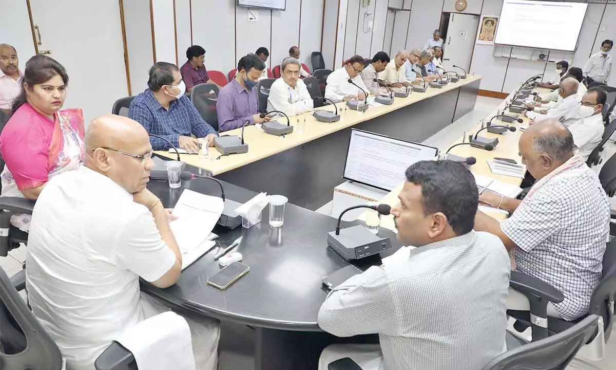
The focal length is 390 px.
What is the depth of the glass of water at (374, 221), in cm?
178.0
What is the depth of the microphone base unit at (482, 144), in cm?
313.1
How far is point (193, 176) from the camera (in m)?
1.906
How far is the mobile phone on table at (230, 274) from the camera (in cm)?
127.9
